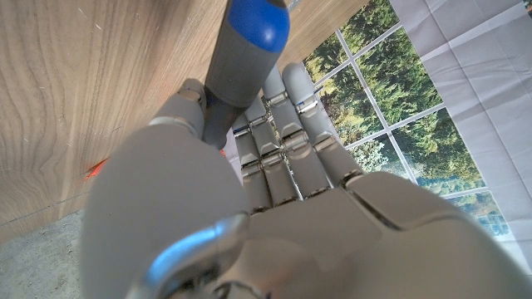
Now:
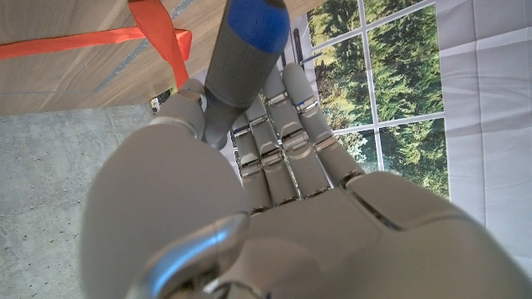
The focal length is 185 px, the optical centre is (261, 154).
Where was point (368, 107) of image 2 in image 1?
[375, 116]
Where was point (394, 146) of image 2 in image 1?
[410, 142]
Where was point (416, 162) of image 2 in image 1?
[435, 151]
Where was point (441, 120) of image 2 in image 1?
[444, 109]
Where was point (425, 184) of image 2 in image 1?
[452, 168]
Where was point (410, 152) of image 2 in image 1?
[426, 143]
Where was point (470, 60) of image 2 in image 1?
[448, 57]
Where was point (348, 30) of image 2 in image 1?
[339, 63]
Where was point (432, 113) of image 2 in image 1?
[434, 106]
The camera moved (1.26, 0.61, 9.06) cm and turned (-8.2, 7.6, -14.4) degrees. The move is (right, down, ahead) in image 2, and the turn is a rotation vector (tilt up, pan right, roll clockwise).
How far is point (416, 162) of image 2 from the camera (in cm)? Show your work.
In image 1: (435, 151)
Lens distortion: small
With the camera's turn undone = (435, 151) rotated by (8.2, -7.6, 14.4) degrees = (392, 162)
Shift in x = 392 − 416 = -24 px
Pixels from centre = 392 − 261 = 131 px
Depth = (focal length × move right − pixels from centre × move ahead) ÷ shift = (185 × 1.26 − 131 × 9.06) ÷ (-24) = (233.1 − 1186.86) ÷ (-24) = -953.76 ÷ (-24) = 39.7 cm
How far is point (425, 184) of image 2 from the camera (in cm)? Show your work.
In image 1: (452, 168)
Lens distortion: small
With the camera's turn undone = (452, 168) rotated by (8.2, -7.6, 14.4) degrees = (400, 180)
Shift in x = 400 − 425 = -25 px
Pixels from centre = 400 − 261 = 139 px
Depth = (focal length × move right − pixels from centre × move ahead) ÷ shift = (185 × 1.26 − 139 × 9.06) ÷ (-25) = (233.1 − 1259.34) ÷ (-25) = -1026.24 ÷ (-25) = 41.0 cm
